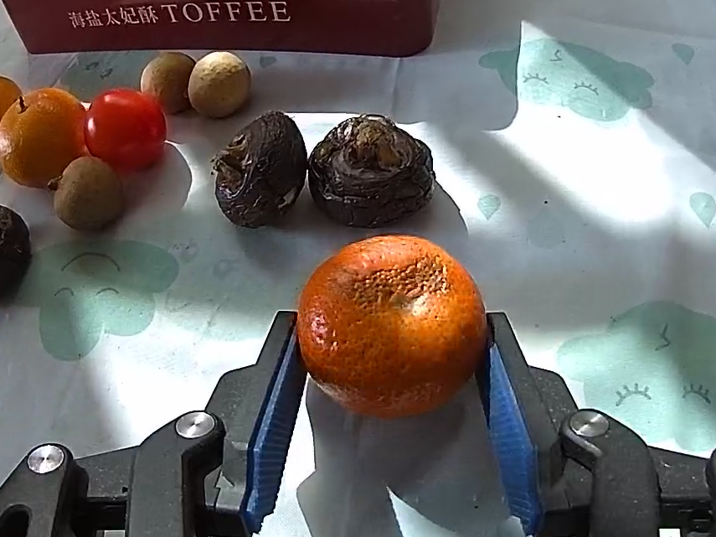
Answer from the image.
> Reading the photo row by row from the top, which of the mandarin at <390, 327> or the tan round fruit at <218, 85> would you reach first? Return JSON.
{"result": "the tan round fruit"}
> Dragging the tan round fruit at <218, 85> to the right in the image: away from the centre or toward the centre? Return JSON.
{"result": "toward the centre"}
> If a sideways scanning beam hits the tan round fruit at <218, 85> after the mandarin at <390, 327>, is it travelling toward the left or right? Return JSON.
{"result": "left"}
